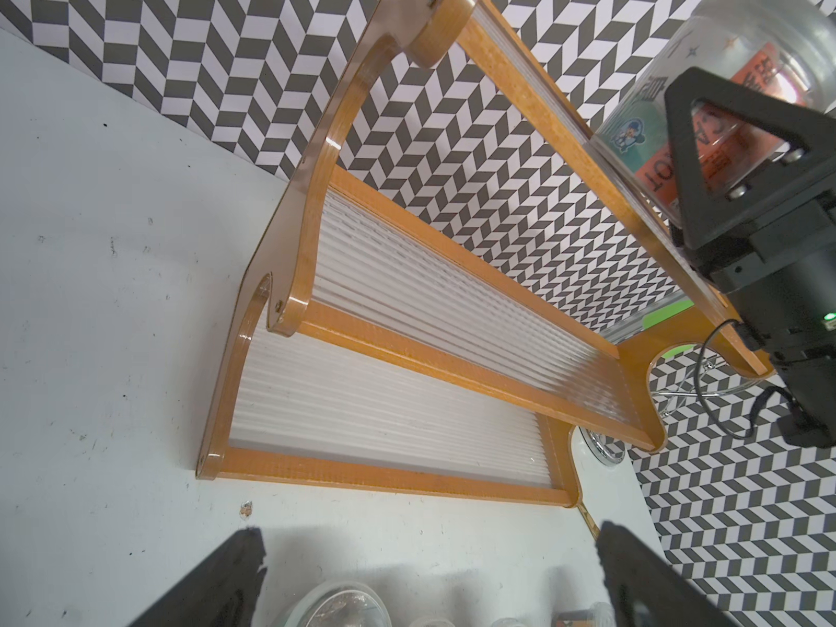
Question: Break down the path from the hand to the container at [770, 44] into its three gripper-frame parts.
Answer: 16.2 centimetres right / 12.8 centimetres up / 13.8 centimetres forward.

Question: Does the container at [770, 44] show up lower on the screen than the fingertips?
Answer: No.

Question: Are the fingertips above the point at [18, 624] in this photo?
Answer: Yes.

